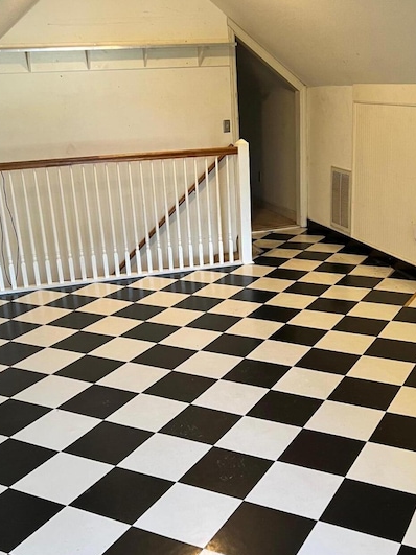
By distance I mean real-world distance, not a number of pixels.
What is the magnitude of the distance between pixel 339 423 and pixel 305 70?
3.79 metres

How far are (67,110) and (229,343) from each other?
323cm

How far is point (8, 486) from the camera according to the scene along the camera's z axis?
2431 millimetres

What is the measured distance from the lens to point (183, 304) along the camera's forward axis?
4298 mm

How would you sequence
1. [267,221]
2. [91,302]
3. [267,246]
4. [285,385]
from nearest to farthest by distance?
[285,385] → [91,302] → [267,246] → [267,221]

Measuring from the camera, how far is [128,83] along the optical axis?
5920 millimetres

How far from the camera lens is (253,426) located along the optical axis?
2.73 meters

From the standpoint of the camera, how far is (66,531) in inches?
84.9

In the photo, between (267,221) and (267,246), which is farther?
(267,221)

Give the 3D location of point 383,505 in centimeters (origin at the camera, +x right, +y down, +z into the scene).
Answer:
(61, 79, 218)

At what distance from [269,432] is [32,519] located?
1.00 m

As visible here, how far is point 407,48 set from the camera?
382cm

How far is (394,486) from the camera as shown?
2280mm

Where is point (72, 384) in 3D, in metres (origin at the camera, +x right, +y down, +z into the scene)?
(-0.68, 0.54, 3.25)

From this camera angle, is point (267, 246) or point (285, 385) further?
point (267, 246)

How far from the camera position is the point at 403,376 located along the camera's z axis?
123 inches

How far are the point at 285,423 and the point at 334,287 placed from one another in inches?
75.8

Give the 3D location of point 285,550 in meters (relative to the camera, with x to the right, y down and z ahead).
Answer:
(0.25, 0.87, 2.00)

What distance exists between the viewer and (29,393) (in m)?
3.18

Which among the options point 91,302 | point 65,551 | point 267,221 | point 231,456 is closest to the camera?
point 65,551

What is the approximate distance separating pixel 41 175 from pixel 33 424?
333cm

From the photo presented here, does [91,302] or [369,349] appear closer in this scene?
[369,349]

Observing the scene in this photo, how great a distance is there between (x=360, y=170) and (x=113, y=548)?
12.7 feet
